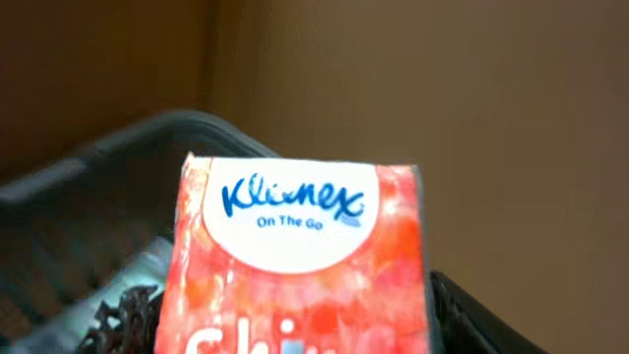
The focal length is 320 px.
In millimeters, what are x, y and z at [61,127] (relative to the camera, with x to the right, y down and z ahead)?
(-395, -78, 490)

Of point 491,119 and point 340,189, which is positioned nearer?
point 340,189

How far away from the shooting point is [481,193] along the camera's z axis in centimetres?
47.4

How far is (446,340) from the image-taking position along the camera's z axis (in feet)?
0.226

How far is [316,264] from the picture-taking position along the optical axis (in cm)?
6.4

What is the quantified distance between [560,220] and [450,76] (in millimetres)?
246

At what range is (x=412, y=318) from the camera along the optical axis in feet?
0.204

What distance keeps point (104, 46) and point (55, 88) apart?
9.3 cm

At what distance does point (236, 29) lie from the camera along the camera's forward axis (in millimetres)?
595

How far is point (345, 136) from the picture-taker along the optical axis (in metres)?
0.568

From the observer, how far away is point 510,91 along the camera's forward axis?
1.283 feet

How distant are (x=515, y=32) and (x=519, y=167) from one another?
171 mm

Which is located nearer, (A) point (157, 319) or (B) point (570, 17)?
(A) point (157, 319)

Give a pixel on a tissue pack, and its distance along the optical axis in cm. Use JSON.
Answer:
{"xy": [294, 236], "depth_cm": 6.6}

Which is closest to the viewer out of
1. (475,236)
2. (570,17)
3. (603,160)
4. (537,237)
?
(570,17)

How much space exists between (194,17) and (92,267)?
1.455ft

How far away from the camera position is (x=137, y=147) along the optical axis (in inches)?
16.51

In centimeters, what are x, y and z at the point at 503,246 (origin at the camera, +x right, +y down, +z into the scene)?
(29.2, 10.7, 49.2)
